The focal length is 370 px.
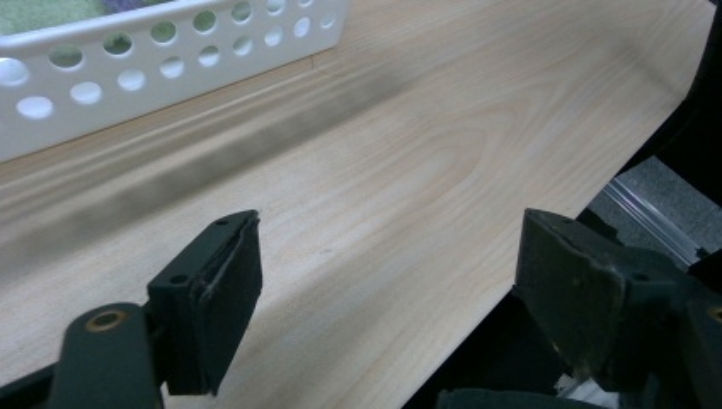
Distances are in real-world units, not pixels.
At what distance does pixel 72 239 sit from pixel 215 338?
0.088 metres

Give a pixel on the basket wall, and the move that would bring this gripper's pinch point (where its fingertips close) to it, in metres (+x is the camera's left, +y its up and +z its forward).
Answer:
(171, 58), offset (0.080, 0.062, 0.023)

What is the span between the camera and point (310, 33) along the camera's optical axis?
0.174 metres

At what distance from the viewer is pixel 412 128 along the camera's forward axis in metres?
0.184

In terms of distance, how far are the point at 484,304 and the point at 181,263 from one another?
0.118 metres

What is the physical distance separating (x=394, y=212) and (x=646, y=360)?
10.3cm

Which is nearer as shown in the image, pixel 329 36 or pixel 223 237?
pixel 223 237

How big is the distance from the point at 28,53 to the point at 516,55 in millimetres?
243

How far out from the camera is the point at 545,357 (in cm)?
22.3

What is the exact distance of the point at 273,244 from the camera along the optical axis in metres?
0.139

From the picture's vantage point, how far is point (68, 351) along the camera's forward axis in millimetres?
55

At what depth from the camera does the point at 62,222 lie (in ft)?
0.408

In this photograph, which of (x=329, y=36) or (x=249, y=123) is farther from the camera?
(x=329, y=36)

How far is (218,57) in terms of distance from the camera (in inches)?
5.92

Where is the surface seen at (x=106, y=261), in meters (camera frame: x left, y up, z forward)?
(0.084, -0.019, 0.122)

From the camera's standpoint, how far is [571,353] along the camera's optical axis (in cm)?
7.7

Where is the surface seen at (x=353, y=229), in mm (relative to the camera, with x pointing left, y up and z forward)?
(3, -10, 150)

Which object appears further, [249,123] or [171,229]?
[249,123]
